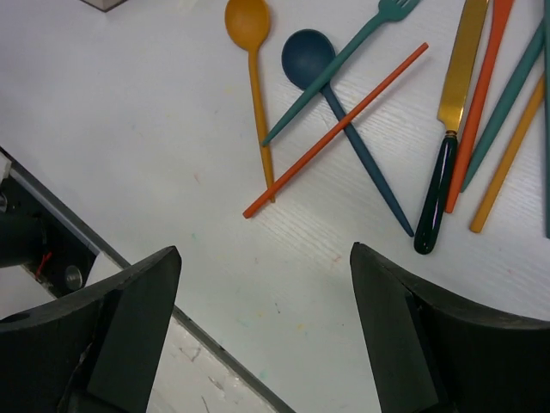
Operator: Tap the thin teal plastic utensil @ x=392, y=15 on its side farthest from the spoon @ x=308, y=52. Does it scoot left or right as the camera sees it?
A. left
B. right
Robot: A.
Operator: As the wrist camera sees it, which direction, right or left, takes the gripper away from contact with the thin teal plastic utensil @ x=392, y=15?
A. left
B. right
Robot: A.
